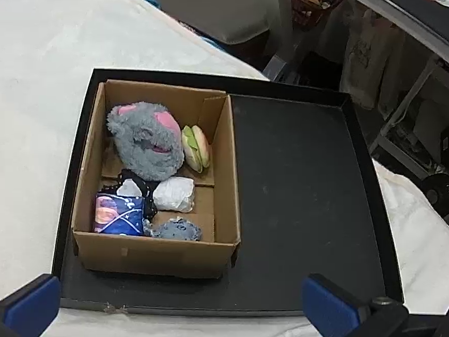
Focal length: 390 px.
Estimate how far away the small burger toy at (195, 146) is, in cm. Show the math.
Real size ~ 5.8 cm
Endpoints: (191, 126), (202, 173)
Size in the image = sqrt((202 - 191)**2 + (173 - 126)**2) = 48 px
Distance = focal length * real size / size in the image = 390 * 5.8 / 48 = 47.1 cm
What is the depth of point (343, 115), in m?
0.59
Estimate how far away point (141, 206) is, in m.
0.41
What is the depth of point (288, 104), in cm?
58.6
